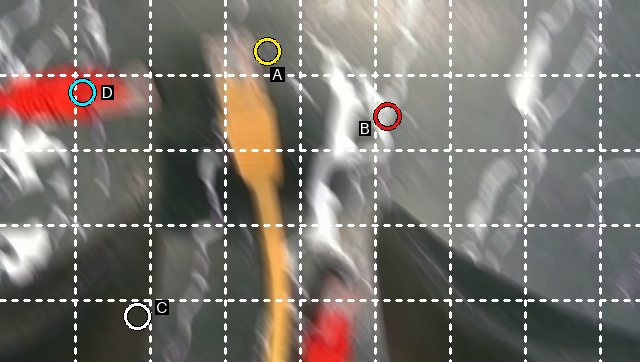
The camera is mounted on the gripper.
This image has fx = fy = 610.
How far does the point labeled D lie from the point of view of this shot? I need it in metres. Depth: 0.170 m.
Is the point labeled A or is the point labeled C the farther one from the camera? The more distant is the point labeled A.
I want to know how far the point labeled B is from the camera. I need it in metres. The point labeled B sits about 0.196 m away.
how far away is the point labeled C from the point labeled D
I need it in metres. About 0.078 m.
